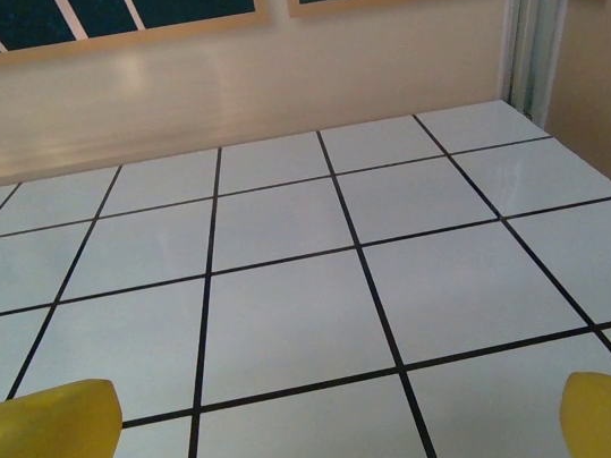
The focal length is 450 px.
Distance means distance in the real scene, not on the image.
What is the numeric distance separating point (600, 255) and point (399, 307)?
0.411ft

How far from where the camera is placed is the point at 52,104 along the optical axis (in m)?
0.45

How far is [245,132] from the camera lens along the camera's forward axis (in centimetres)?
48.2

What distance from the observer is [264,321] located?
25.3 centimetres

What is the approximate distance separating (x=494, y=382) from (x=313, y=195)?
200 mm

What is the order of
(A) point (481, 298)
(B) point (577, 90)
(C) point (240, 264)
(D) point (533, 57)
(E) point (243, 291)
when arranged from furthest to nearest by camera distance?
(D) point (533, 57)
(B) point (577, 90)
(C) point (240, 264)
(E) point (243, 291)
(A) point (481, 298)

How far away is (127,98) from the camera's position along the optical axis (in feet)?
1.48

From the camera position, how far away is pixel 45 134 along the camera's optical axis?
1.512 feet

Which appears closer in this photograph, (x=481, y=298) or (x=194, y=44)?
(x=481, y=298)

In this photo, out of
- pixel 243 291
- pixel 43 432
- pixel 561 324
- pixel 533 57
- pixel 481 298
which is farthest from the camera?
pixel 533 57

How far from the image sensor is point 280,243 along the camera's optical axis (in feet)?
1.02

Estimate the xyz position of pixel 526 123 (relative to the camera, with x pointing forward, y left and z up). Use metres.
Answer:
(0.407, -0.206, 0.099)

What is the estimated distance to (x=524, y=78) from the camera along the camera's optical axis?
463 mm

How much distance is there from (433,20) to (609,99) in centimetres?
18.1

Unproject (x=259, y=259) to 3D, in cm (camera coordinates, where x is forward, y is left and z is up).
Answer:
(30.0, 3.1, -2.0)

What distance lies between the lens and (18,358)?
25.8cm

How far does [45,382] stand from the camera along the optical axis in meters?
0.24

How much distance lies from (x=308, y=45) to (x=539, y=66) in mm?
236

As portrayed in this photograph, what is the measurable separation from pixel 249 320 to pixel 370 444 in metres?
0.10

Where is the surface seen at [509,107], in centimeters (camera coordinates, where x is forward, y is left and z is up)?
(44.3, -20.6, 12.3)

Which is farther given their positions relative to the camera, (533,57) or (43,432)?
(533,57)

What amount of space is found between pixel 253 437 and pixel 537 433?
12.1 centimetres

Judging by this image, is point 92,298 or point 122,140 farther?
point 122,140
